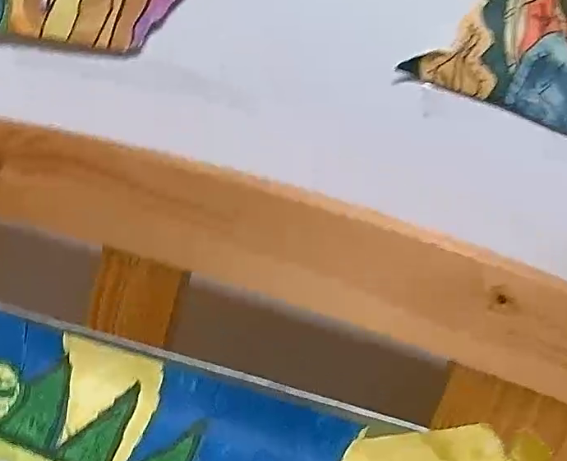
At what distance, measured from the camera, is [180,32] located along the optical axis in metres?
0.37

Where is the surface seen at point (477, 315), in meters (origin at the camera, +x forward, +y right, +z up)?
(0.282, 0.093, -0.037)

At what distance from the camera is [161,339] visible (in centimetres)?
30.4

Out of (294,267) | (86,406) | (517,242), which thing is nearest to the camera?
(86,406)

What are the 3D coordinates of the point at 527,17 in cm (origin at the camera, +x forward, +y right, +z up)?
(34.6, 15.5, 13.5)

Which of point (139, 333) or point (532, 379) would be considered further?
point (139, 333)

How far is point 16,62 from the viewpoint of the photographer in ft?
1.27

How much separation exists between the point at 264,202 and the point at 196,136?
0.10 metres

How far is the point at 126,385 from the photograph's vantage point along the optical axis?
0.28 meters

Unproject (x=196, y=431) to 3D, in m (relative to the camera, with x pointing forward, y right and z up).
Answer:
(0.267, -0.038, -0.091)

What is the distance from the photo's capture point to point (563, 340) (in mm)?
276

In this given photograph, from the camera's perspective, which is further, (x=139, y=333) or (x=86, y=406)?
(x=139, y=333)

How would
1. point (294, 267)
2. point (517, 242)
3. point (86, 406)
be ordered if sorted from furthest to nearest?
point (517, 242) → point (294, 267) → point (86, 406)

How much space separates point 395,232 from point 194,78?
0.16 metres

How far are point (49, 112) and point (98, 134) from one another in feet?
0.13

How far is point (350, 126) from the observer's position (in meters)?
0.36

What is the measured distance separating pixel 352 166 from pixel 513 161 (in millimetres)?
97

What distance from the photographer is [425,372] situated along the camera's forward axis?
0.29 meters

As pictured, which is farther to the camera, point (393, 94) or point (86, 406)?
point (393, 94)

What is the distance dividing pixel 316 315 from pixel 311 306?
0.44 inches

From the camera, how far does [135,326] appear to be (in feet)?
1.00

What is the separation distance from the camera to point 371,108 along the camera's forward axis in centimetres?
35.7

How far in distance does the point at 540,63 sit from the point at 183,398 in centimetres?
28.4
